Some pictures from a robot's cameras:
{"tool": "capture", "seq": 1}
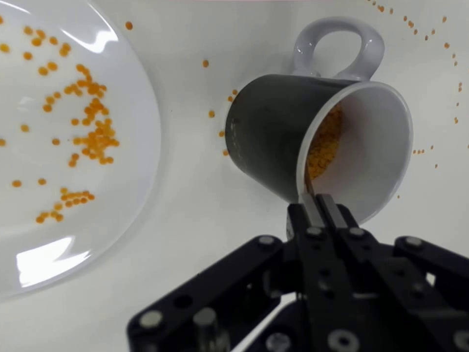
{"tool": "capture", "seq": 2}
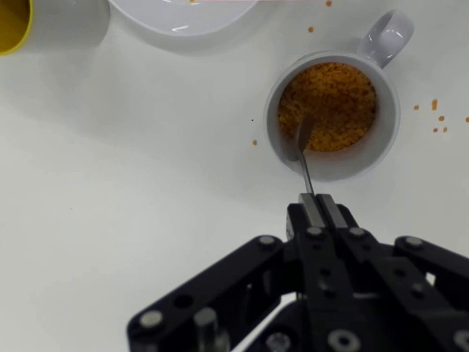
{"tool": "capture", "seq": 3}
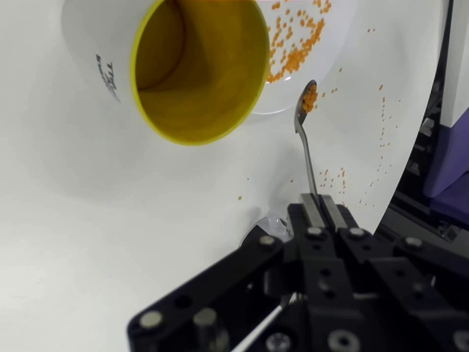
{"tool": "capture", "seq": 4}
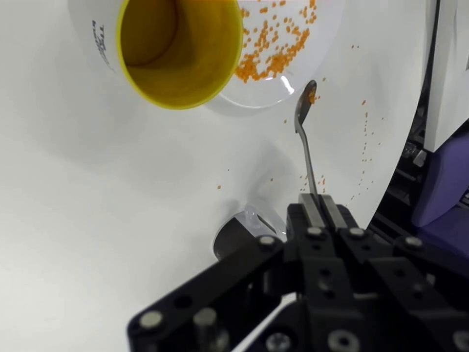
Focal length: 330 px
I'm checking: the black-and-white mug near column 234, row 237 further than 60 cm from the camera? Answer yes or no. no
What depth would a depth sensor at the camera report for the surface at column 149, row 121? That's 31.5 cm.
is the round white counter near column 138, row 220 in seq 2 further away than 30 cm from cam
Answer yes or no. yes
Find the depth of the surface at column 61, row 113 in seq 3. 22.6 cm.
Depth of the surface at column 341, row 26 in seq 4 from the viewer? 40.0 cm.
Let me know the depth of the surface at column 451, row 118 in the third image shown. Estimated at 66.7 cm.
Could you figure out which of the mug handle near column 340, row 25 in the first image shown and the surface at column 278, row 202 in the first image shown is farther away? The surface at column 278, row 202 in the first image shown is further.
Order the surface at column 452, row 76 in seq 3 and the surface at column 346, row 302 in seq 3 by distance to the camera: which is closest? The surface at column 346, row 302 in seq 3 is closer to the camera.
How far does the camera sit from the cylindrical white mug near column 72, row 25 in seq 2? The depth is 27.8 cm.
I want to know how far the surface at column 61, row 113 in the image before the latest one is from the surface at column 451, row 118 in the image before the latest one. My estimate is 71.7 cm.
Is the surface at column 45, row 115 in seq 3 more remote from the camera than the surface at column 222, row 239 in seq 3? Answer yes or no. no
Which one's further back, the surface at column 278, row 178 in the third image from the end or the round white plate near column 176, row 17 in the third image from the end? The surface at column 278, row 178 in the third image from the end is farther.
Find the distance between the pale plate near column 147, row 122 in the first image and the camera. Looks like 21.5 cm.
